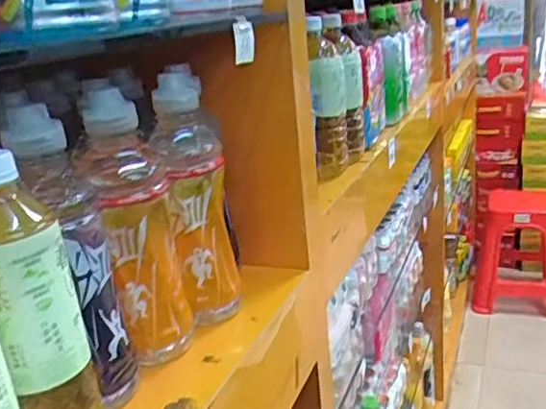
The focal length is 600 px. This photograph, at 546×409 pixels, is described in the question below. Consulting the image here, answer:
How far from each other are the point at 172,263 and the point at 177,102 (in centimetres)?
13.9

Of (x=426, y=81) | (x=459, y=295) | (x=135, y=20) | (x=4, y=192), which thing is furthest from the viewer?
(x=459, y=295)

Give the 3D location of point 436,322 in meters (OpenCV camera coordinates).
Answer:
(0.534, 0.384, 1.925)

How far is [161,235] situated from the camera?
49.5cm

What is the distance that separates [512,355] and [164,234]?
7.198ft

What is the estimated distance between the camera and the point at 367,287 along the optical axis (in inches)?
42.67

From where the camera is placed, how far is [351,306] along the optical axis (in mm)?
967

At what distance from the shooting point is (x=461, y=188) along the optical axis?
2630mm

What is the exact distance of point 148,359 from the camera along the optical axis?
51.3 centimetres

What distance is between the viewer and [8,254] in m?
0.346

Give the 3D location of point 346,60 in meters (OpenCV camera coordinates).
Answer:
(0.105, -0.204, 0.845)

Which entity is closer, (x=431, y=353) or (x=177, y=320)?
(x=177, y=320)

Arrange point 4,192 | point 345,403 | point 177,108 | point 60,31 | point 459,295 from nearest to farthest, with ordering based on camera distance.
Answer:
point 60,31 < point 4,192 < point 177,108 < point 345,403 < point 459,295

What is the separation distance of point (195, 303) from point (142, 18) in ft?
0.866

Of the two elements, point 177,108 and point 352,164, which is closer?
point 177,108

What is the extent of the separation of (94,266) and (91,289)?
0.017 metres

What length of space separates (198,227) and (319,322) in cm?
24.5

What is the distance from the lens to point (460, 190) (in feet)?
8.621

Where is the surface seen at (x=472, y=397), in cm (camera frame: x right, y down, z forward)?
(69.9, 67.9, 206.4)

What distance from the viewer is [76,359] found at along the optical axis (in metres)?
0.390

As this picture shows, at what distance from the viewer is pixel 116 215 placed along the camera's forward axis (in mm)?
481

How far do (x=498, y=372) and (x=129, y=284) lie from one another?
2059 mm

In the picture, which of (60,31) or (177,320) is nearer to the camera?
(60,31)
